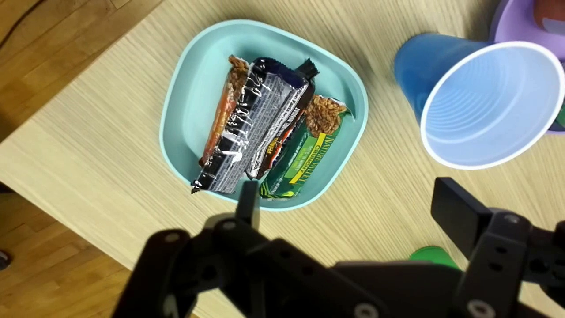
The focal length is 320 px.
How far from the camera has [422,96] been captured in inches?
9.08

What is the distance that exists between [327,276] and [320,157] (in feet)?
0.847

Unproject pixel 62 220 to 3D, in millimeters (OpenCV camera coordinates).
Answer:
(-275, 76, 402)

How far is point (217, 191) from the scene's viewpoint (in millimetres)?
340

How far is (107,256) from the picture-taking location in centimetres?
141.5

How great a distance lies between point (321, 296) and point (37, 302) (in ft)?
6.627

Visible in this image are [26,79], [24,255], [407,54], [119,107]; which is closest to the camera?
[407,54]

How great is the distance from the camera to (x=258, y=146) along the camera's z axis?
0.316 m

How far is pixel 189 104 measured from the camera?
0.328m

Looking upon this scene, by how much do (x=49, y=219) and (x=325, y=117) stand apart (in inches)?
55.88

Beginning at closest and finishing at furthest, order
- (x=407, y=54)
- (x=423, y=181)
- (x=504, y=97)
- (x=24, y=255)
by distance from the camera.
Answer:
(x=504, y=97)
(x=407, y=54)
(x=423, y=181)
(x=24, y=255)

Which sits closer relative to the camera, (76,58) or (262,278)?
(262,278)

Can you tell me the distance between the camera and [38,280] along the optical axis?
1481mm

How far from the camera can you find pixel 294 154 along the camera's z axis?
1.044 feet

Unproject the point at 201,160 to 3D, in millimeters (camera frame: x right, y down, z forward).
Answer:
(-87, 2, 337)

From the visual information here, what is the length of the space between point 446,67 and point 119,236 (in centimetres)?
41.2

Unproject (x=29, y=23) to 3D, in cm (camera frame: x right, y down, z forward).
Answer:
(-70.4, -37.5, 89.4)

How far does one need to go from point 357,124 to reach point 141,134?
0.742 feet

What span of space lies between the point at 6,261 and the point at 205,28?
1.640 meters

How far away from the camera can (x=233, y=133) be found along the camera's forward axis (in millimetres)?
297

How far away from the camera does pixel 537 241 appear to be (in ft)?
0.371

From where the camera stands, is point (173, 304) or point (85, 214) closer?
point (173, 304)

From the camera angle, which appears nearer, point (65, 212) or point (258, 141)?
point (258, 141)
